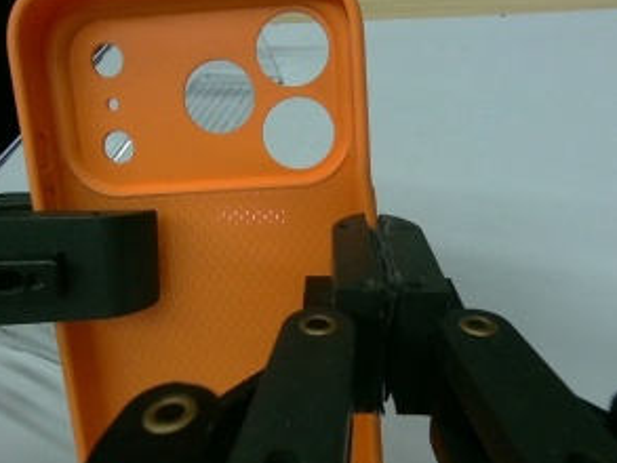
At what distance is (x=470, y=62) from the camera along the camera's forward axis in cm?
30.2

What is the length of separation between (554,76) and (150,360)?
0.279m

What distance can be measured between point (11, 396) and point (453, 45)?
361mm

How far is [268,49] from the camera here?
39.3cm

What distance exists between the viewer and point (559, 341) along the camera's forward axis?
7.46 inches

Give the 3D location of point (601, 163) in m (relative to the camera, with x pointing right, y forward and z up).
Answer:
(0.152, 0.228, 0.036)

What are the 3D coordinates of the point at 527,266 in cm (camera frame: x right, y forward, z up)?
(10.4, 21.2, -1.7)

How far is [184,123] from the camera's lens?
9.5 cm

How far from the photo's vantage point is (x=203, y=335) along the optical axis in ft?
0.331

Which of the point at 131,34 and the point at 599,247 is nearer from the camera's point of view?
the point at 131,34

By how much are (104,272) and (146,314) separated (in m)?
0.012

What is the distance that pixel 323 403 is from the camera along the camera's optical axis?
52mm

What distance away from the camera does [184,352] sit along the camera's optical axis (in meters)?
0.102

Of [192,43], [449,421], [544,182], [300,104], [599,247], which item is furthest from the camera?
[300,104]

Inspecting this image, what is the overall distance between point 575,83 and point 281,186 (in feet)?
0.812

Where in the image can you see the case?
(205,247)

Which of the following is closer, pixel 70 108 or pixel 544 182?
pixel 70 108

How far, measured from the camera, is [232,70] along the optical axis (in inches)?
15.42
